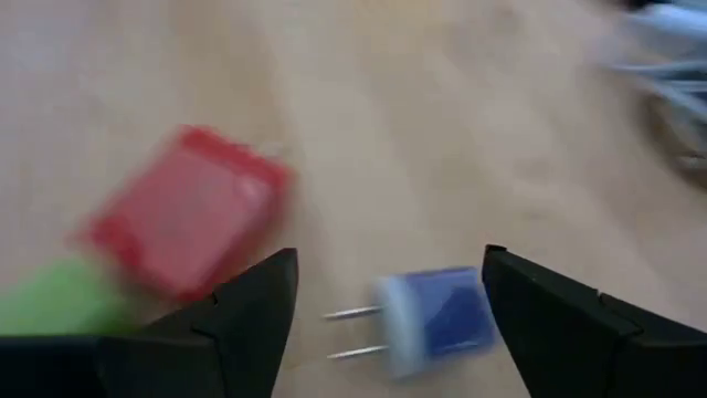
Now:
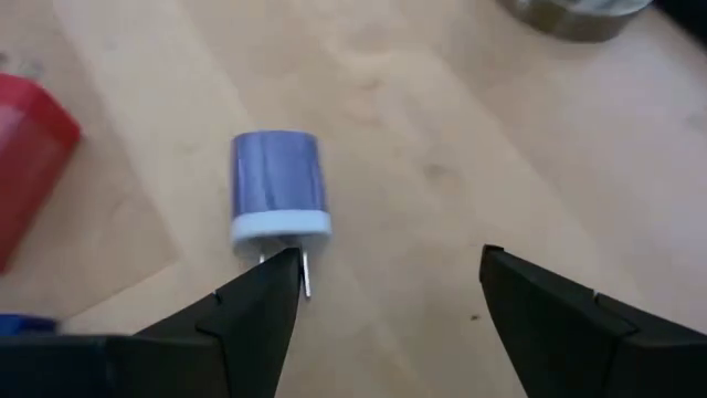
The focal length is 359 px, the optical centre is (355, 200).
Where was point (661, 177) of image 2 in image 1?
out of view
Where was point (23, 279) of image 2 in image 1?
hidden
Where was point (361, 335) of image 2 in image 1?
out of view
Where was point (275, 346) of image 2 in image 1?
on the gripper
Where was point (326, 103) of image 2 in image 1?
[493, 222]
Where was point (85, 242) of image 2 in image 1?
hidden
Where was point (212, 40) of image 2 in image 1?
[399, 143]
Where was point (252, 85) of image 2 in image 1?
[429, 192]
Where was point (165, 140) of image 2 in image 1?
[352, 227]
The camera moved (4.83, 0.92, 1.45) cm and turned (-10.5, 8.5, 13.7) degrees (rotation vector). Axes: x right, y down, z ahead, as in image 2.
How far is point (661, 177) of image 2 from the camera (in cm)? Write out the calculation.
Same point in image 1: out of view, so can't triangulate
Depth by eye ≈ 16.5 cm
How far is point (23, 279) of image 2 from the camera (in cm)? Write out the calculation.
Same point in image 1: hidden, so can't triangulate
Depth by eye ≈ 10.9 cm
